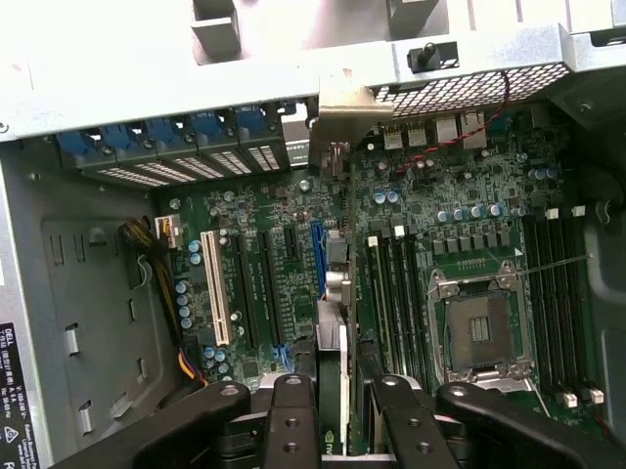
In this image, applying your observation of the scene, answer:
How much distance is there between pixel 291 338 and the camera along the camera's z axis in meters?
0.299

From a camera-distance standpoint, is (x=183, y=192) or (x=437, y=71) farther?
(x=183, y=192)

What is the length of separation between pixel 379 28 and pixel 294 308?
0.234 metres

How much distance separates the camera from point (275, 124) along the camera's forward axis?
186mm

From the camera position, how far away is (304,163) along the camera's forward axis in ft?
0.928

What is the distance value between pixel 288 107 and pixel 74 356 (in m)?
0.155

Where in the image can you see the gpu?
(333, 303)

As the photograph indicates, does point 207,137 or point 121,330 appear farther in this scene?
point 121,330

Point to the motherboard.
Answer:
[245,204]

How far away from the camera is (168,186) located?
286mm

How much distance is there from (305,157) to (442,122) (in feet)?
0.326

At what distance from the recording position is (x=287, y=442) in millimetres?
76

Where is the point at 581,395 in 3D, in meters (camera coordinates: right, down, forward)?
(0.203, 0.118, 0.287)

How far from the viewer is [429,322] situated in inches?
11.78

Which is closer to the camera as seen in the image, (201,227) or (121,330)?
(121,330)

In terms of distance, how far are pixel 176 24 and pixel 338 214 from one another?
0.202 metres

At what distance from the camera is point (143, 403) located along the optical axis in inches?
9.39

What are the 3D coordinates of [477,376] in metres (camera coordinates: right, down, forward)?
(0.128, 0.107, 0.296)

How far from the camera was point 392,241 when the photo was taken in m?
0.293
